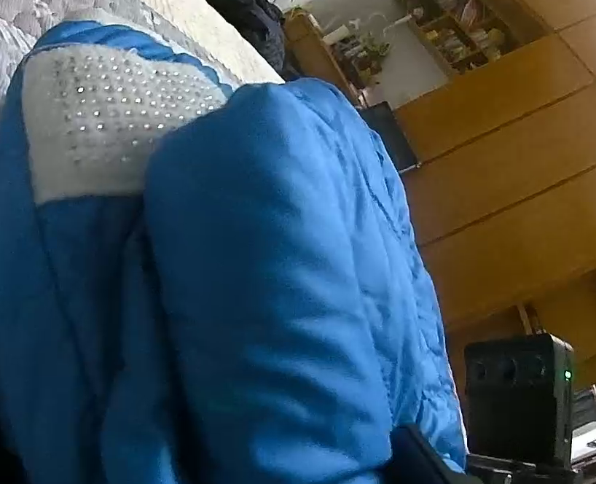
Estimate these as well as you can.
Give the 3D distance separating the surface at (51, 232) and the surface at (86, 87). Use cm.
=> roughly 3.7 cm
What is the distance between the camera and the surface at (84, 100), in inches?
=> roughly 3.4 in
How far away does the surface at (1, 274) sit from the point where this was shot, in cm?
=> roughly 7.2 cm
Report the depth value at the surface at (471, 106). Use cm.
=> roughly 194.6 cm
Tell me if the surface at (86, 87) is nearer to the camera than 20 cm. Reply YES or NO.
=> YES
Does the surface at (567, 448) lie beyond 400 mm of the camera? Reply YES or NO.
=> NO
